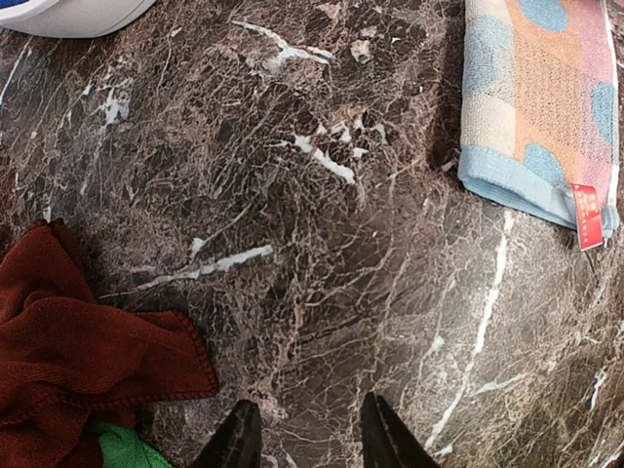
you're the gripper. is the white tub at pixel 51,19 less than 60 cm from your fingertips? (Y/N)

Y.

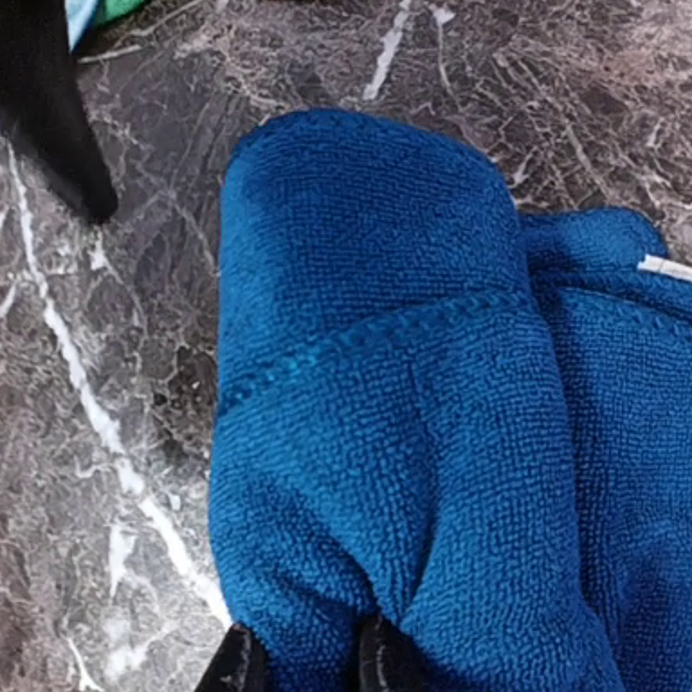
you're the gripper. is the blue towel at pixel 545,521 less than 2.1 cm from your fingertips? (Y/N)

N.

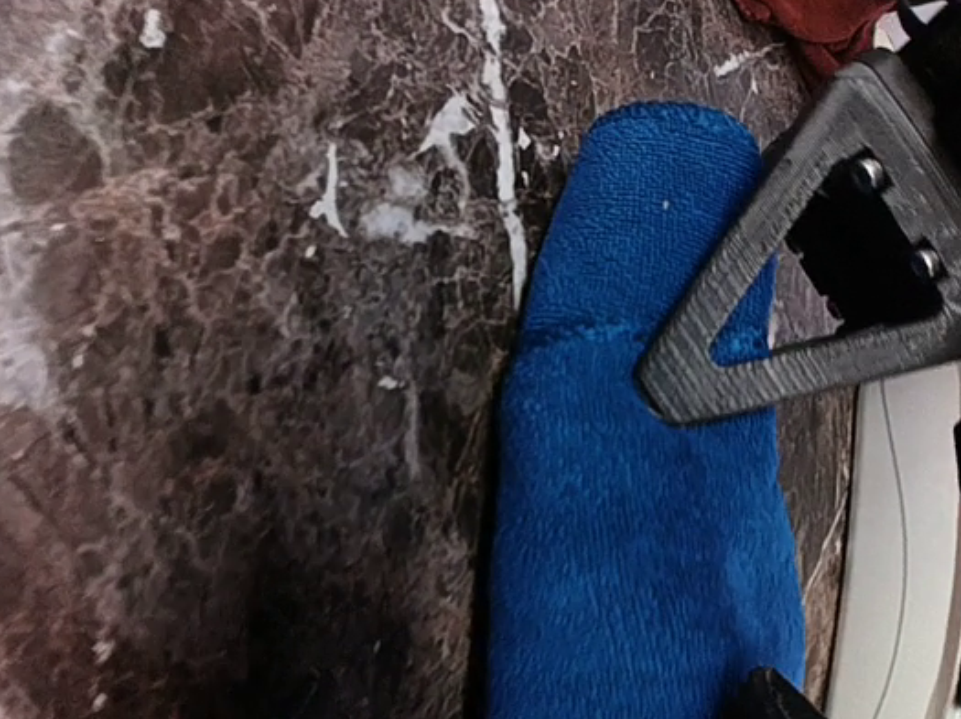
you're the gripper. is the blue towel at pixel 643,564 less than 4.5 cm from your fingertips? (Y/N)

Y.

